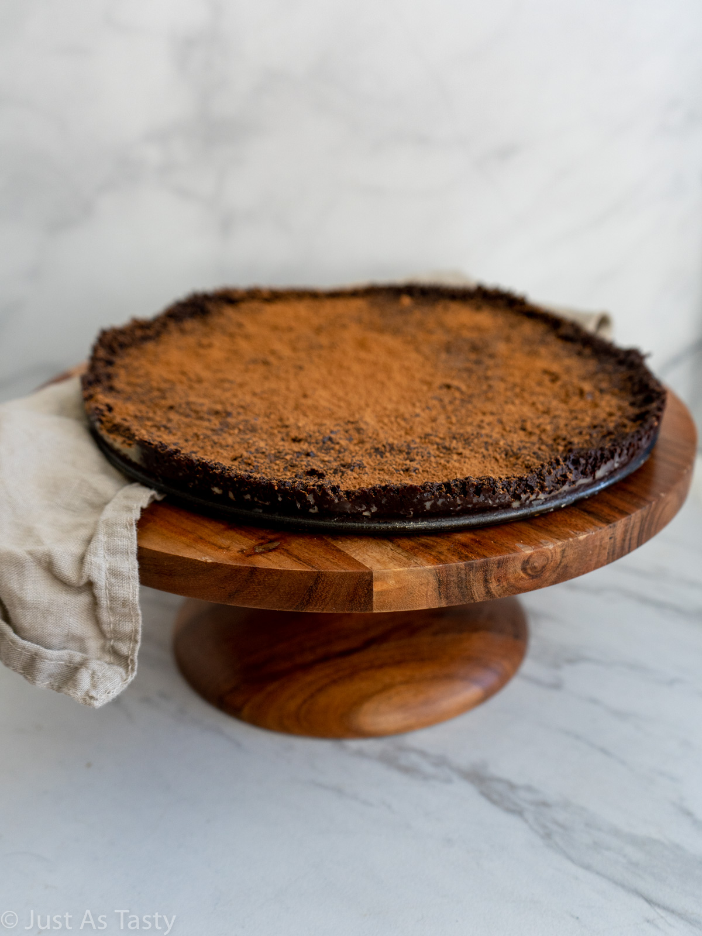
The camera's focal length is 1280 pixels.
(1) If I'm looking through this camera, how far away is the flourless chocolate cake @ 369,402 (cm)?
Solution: I'd estimate 54.5 cm.
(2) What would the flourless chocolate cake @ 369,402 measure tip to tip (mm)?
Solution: Around 245 mm, longest side.
